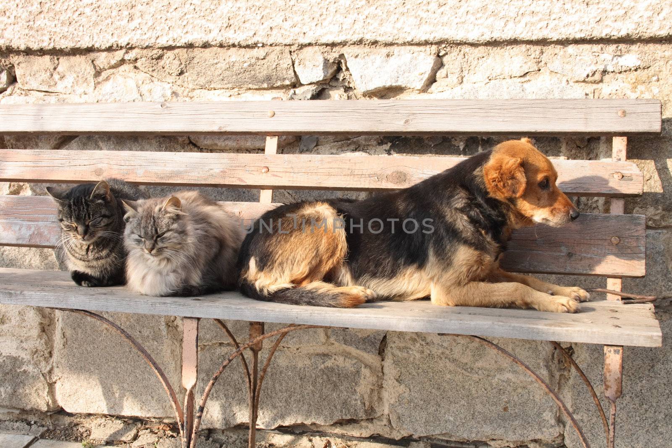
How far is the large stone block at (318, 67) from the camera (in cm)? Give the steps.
Opposite edges: (294, 65), (338, 65)
True size: about 27.4 cm
Size in the image = 338 - 294 = 44 px
Focal length: about 510 px
Distance from the camera = focal length * true size / size in the image = 510 * 27.4 / 44 = 317.6 cm
